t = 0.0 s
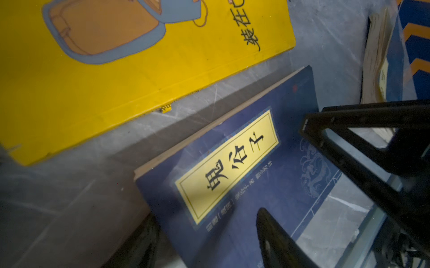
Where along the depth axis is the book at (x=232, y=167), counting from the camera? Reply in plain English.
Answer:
Roughly 107 mm.
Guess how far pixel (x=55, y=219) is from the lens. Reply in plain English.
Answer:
I'd estimate 78 mm.
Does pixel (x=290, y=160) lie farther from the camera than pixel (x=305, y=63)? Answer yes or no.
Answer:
No.
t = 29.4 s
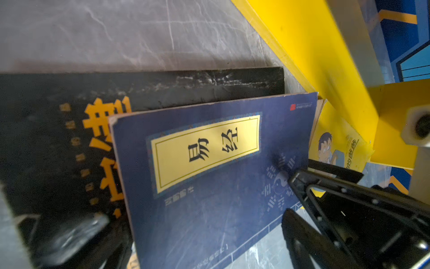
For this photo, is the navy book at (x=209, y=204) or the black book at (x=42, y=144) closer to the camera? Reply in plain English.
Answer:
It's the black book.
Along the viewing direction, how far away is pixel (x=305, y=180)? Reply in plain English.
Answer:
About 124 mm from the camera.
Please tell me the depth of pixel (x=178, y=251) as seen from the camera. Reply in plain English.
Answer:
101 mm from the camera.
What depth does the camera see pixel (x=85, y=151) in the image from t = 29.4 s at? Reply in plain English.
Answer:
The depth is 79 mm.
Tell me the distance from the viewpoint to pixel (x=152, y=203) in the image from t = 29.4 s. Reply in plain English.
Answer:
Somewhere near 86 mm.
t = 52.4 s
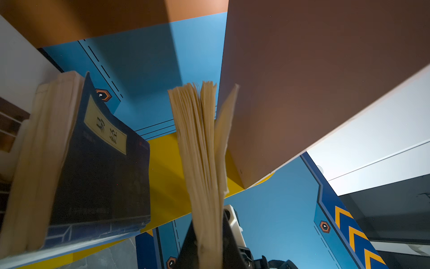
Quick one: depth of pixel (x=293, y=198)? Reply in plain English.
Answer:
Its depth is about 734 mm.
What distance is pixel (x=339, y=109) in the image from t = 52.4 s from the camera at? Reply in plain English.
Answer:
It's roughly 105 mm from the lens.
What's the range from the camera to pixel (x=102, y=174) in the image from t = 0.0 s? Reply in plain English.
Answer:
Maybe 87 mm.
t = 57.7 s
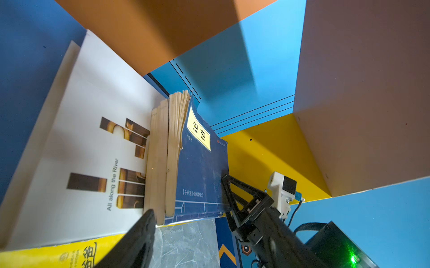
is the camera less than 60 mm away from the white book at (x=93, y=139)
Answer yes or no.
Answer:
No.
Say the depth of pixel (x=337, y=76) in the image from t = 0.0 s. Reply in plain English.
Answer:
I'd say 206 mm.
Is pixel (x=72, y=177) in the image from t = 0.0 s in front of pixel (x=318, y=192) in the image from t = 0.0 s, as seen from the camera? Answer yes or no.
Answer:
Yes.
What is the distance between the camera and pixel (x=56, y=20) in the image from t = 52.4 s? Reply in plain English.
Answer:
Depth: 270 mm.
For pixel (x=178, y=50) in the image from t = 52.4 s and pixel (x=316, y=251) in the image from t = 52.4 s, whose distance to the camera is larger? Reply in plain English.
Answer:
Pixel (x=316, y=251) in the image from t = 52.4 s is further.
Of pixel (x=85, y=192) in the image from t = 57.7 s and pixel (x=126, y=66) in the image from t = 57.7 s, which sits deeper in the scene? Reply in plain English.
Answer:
Pixel (x=126, y=66) in the image from t = 57.7 s lies farther out.
